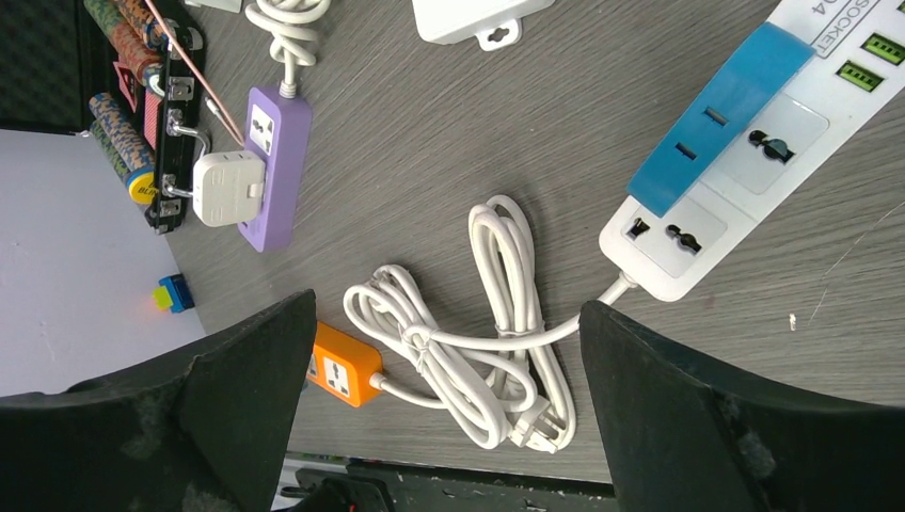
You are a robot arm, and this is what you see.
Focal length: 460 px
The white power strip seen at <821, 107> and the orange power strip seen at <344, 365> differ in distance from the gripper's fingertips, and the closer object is the white power strip.
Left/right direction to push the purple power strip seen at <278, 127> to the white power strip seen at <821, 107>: right.
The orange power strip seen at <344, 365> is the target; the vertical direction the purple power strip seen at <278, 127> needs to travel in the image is down.
